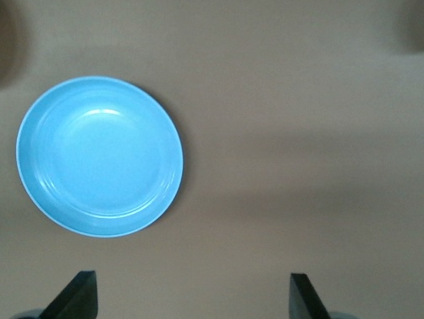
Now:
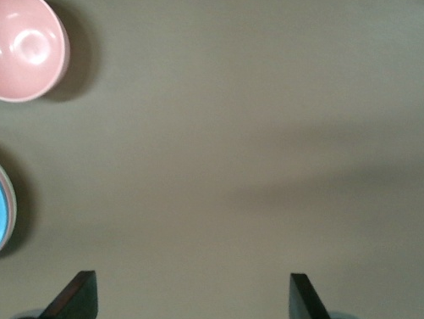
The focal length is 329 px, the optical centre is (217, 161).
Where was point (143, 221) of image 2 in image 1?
[59, 236]
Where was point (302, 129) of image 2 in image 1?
[243, 159]
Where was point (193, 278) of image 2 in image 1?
[109, 303]
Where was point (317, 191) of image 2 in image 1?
[252, 225]
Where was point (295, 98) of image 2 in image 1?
[240, 126]
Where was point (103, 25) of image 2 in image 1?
[35, 14]
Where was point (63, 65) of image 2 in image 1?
out of view
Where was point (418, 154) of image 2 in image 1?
[357, 200]
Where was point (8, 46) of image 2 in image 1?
out of view
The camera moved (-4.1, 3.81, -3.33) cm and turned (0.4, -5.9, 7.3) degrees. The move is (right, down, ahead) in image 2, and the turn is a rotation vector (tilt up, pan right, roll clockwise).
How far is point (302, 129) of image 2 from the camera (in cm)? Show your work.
In image 1: (243, 159)
Lens distortion: small
Corrected for the turn = (243, 159) rotated by (-0.4, 5.9, -7.3) degrees = (277, 156)
Parallax in y = 156 - 129 = 27 px
Pixels from centre = 156 - 161 = -5 px
Depth = (focal length · move down - pixels from centre · move ahead) / parallax = (329 · 3.81 - (-5) · (-3.33)) / 27 = (1253.49 - 16.65) / 27 = 1236.84 / 27 = 45.8 cm
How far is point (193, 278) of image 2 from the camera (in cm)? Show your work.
In image 1: (109, 303)
Lens distortion: small
Corrected for the turn = (109, 303) rotated by (-0.4, 5.9, -7.3) degrees = (163, 312)
Parallax in y = 312 - 278 = 34 px
Pixels from centre = 312 - 161 = 151 px
Depth = (focal length · move down - pixels from centre · move ahead) / parallax = (329 · 3.81 - 151 · (-3.33)) / 34 = (1253.49 - (-502.83)) / 34 = 1756.32 / 34 = 51.7 cm
